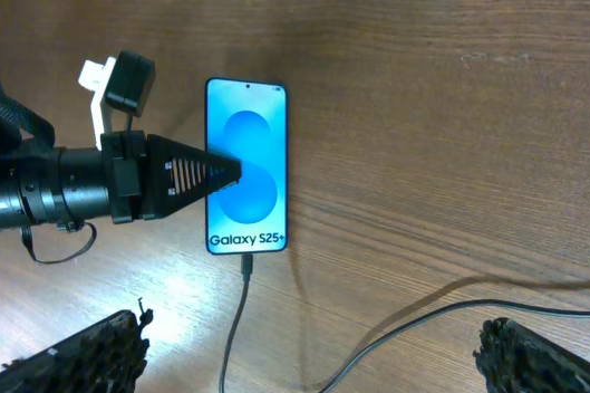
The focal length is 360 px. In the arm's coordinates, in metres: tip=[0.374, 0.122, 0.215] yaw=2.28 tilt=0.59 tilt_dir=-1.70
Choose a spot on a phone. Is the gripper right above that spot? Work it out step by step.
Phone: at (247, 105)
Spot straight below the gripper: (428, 243)
Error right in the image ≈ -0.155 m
Error up in the image ≈ 0.121 m
Image right, in the arm's axes = (cos(yaw), sin(yaw)) = (cos(2.28), sin(2.28)) = (-0.651, 0.759)
Image up, in the arm's axes = (-sin(yaw), cos(yaw)) = (-0.759, -0.651)
Move = error right × image right + error up × image up = -0.155 × (-0.651, 0.759) + 0.121 × (-0.759, -0.651) = (0.009, -0.196) m
Goal = tip + move = (0.374, 0.122) + (0.009, -0.196) = (0.383, -0.074) m
Length of the move = √(0.009² + (-0.196)²) = 0.196 m
Lined up (within 0.02 m)? 0.196 ≥ 0.02, so no
